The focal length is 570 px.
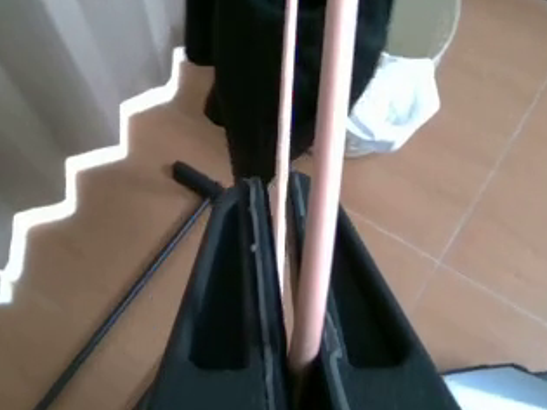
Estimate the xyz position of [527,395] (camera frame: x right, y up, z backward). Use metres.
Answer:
(0.377, -0.284, -0.867)

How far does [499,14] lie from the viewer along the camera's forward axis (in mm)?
1575

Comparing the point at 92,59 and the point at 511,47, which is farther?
the point at 511,47

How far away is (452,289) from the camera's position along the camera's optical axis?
48.41 inches

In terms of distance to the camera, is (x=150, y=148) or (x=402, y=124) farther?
(x=150, y=148)

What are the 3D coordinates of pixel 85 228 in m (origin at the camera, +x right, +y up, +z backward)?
(-0.443, -0.055, -1.319)

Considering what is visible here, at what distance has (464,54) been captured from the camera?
1517 millimetres

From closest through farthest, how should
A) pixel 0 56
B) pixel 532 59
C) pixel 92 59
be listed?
pixel 0 56 < pixel 92 59 < pixel 532 59

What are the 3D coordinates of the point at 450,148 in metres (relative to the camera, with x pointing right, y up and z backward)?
(0.418, 0.134, -1.391)

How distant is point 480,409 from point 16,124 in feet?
3.173

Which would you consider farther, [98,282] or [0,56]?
[98,282]

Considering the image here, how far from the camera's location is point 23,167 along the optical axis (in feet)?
3.783

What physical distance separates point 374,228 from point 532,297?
0.351 m

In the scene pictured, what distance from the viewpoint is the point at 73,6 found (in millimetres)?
1098

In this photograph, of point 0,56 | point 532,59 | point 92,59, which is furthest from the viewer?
point 532,59

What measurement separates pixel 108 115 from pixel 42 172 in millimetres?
214

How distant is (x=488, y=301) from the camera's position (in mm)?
1211

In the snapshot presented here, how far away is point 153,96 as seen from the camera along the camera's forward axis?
4.791ft

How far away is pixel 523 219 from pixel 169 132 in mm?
854

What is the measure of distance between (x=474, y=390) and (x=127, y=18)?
38.99 inches

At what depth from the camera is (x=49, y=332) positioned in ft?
3.950

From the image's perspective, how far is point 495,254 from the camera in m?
1.261

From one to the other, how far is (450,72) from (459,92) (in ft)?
0.224
